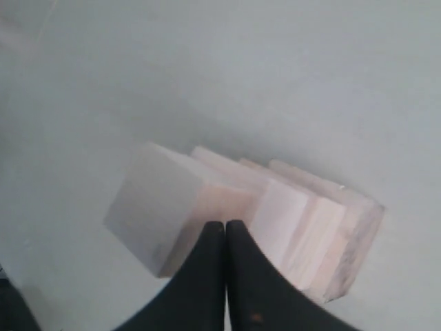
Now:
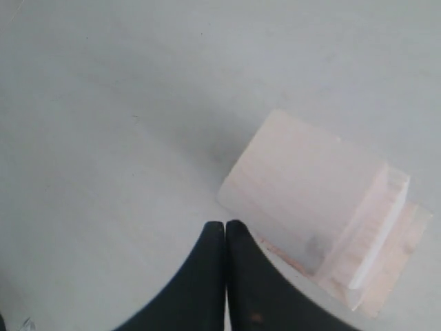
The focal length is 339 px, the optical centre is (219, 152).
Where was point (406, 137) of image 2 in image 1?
[364, 123]
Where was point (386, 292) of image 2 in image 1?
[330, 276]
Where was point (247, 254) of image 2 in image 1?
on the gripper
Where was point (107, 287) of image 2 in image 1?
[121, 296]
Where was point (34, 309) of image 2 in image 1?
[65, 322]
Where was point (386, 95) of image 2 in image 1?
[342, 85]
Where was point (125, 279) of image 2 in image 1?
[135, 287]
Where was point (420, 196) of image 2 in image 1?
[381, 179]
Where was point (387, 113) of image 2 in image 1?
[344, 102]
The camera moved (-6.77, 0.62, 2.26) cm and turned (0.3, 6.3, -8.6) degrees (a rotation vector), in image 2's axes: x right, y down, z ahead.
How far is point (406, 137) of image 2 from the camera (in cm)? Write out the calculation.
Match in image 1: (364, 123)
Lens distortion: small
Without the rotation = (364, 123) rotated by (-0.3, -6.3, 8.6) degrees = (324, 144)
Shift in x = 324 − 406 = -82 px
Pixels from centre = 324 − 219 = 105 px
Depth = (focal length × move right − pixels from centre × move ahead) ÷ shift = (339 × (-6.77) − 105 × 2.26) ÷ (-82) = (-2295.03 − 237.3) ÷ (-82) = -2532.33 ÷ (-82) = 30.9 cm
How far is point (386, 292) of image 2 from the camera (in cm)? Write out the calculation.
Match in image 1: (330, 276)
Lens distortion: small
Without the rotation = (330, 276) rotated by (-0.3, -6.3, 8.6) degrees = (271, 287)
Shift in x = 271 − 386 = -115 px
Pixels from centre = 271 − 219 = 52 px
Depth = (focal length × move right − pixels from centre × move ahead) ÷ shift = (339 × (-6.77) − 52 × 2.26) ÷ (-115) = (-2295.03 − 117.52) ÷ (-115) = -2412.55 ÷ (-115) = 21.0 cm
